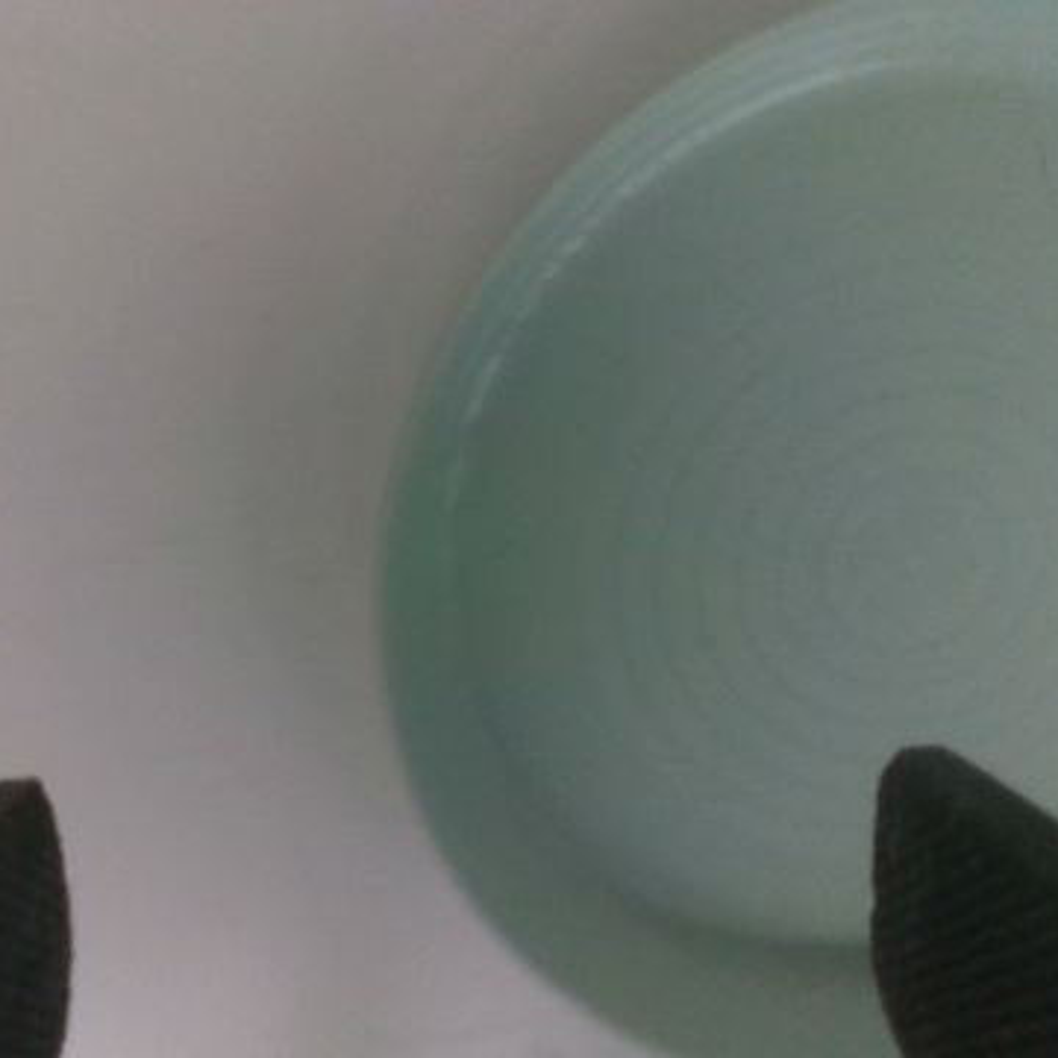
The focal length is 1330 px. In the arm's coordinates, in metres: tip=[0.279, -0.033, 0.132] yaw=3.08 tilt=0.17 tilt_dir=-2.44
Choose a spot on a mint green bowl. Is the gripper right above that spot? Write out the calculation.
Mint green bowl: pixel (889, 465)
Spot straight below the gripper: (385, 573)
Offset right in the picture ≈ 0.083 m
Offset up in the picture ≈ 0.013 m
Picture right, in the arm's axes = (cos(yaw), sin(yaw)) = (cos(3.08), sin(3.08)) = (-0.998, 0.062)
Picture up, in the arm's axes = (-sin(yaw), cos(yaw)) = (-0.062, -0.998)
Move = offset right · picture right + offset up · picture up = 0.083 · (-0.998, 0.062) + 0.013 · (-0.062, -0.998) = (-0.084, -0.008) m
Target = tip + move = (0.279, -0.033) + (-0.084, -0.008) = (0.195, -0.041) m
Distance to move = √((-0.084)² + (-0.008)²) = 0.084 m
Lined up (within 0.02 m)? 0.084 ≥ 0.02, so no
